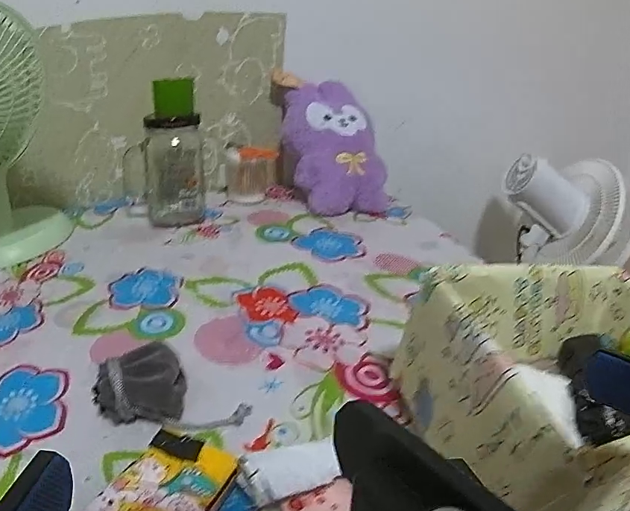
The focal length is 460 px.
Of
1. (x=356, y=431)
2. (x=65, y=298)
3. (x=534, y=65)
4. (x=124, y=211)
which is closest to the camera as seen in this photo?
(x=356, y=431)

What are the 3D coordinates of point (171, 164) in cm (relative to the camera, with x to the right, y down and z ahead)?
(-17.2, -11.5, 53.6)

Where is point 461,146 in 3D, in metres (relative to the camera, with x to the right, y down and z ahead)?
(0.290, -0.220, 0.860)

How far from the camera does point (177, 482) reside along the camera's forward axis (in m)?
0.20

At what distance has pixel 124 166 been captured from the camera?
2.133 feet

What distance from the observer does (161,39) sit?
594 millimetres

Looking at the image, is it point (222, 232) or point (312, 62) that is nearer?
point (222, 232)

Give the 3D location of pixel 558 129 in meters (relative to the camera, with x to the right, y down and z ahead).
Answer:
(0.567, -0.309, 0.934)

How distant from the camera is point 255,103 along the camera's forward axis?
2.261 feet

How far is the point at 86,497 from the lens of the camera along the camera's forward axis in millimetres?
209

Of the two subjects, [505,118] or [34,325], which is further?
[505,118]

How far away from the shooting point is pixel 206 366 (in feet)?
1.08

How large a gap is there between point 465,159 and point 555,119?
28.5cm

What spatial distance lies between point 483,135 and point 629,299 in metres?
0.63

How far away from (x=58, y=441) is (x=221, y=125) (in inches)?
21.48

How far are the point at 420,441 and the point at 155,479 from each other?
7.08 inches

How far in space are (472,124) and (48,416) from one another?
85.2 cm

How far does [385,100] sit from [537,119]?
392mm

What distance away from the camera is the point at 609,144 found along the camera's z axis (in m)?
1.02

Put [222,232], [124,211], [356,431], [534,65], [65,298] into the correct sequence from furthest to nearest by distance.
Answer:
[534,65] > [124,211] > [222,232] > [65,298] > [356,431]

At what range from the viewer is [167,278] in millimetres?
445

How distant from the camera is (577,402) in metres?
0.25

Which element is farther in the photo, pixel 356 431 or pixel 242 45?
pixel 242 45
